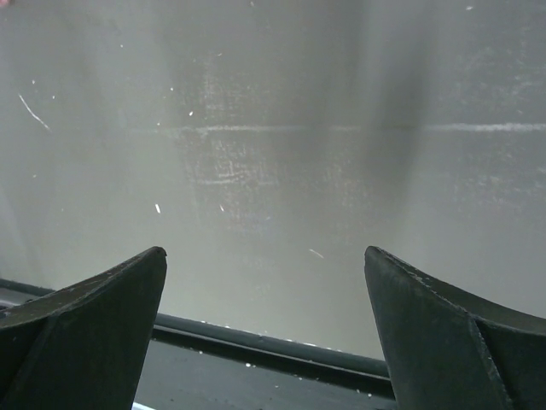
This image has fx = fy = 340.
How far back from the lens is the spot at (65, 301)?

Roughly 8.5 cm from the viewpoint.

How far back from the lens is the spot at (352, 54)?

Roughly 18.2 cm from the viewpoint.

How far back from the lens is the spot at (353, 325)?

Roughly 25.6 cm from the viewpoint.

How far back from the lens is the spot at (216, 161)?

Roughly 24.1 cm from the viewpoint.

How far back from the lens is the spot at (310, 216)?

Roughly 23.1 cm from the viewpoint.

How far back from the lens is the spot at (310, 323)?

Roughly 27.1 cm from the viewpoint.

